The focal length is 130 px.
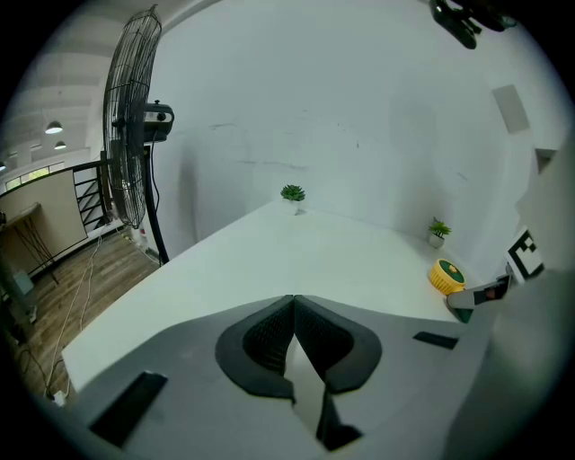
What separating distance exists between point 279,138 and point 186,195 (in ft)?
1.805

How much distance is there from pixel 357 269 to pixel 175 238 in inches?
40.21

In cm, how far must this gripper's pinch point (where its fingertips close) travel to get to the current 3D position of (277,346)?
4.6

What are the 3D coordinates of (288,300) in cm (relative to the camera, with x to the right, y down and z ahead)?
(-0.1, 5.4, 9.8)

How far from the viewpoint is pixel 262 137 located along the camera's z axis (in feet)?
1.387

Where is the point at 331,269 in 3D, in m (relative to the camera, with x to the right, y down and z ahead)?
(0.064, 0.061, 0.201)

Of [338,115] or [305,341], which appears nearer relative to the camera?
[305,341]

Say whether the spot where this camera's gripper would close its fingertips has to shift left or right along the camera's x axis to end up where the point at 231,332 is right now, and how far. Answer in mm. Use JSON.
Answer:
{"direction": "left", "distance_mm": 38}

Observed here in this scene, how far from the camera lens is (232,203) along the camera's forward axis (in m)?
0.548

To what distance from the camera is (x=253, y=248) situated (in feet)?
0.710

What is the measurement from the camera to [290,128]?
39.3 centimetres

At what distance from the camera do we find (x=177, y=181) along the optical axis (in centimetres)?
57.7

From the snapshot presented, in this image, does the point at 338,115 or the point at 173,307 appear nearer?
the point at 173,307

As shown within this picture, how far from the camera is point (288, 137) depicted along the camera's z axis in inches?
15.98

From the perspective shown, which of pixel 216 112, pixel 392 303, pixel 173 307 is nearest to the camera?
pixel 173 307

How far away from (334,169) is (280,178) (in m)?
0.188

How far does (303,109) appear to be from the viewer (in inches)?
14.15

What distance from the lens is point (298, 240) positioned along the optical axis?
26.7cm

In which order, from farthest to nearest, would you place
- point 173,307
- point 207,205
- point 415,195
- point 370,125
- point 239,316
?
point 207,205 > point 415,195 > point 370,125 > point 173,307 > point 239,316

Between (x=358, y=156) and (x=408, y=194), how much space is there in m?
0.221

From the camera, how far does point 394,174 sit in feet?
1.213

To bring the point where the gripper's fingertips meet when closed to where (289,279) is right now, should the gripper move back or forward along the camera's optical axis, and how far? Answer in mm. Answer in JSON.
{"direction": "forward", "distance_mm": 59}

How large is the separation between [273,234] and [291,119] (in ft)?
1.299

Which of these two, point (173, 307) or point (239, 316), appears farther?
point (173, 307)

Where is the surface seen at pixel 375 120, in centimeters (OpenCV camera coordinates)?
(27.4, -35.3, 32.1)

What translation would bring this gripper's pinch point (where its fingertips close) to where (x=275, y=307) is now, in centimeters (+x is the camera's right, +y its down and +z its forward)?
(-1.8, 0.1, -2.2)

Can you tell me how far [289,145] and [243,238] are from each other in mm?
362
